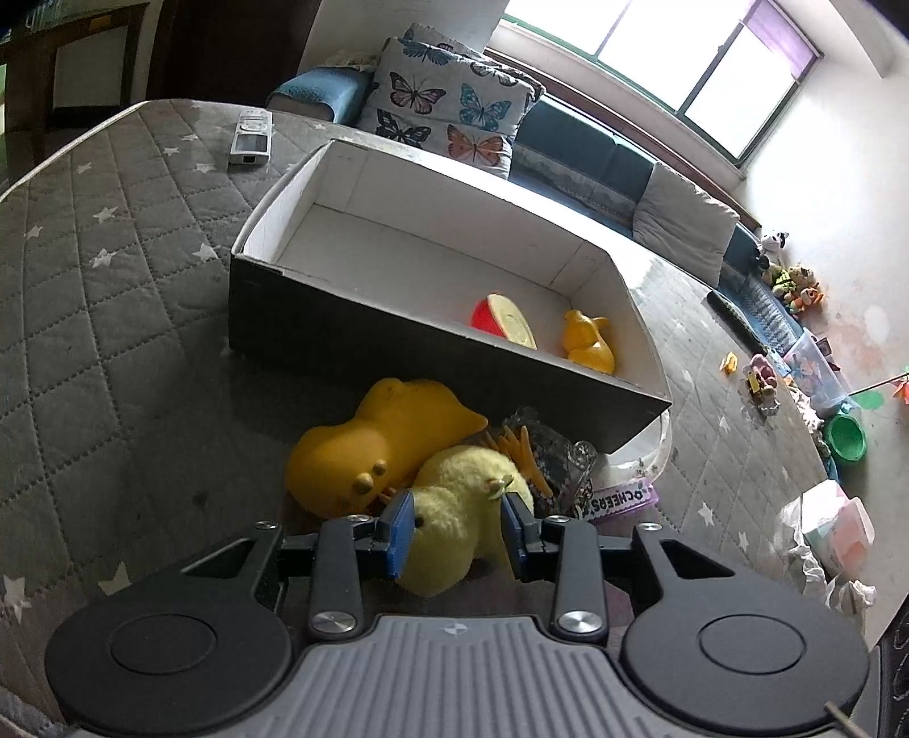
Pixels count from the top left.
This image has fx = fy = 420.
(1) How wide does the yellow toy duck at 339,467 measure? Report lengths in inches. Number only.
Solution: 1.6
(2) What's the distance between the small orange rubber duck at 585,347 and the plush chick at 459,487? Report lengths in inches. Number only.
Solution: 7.4
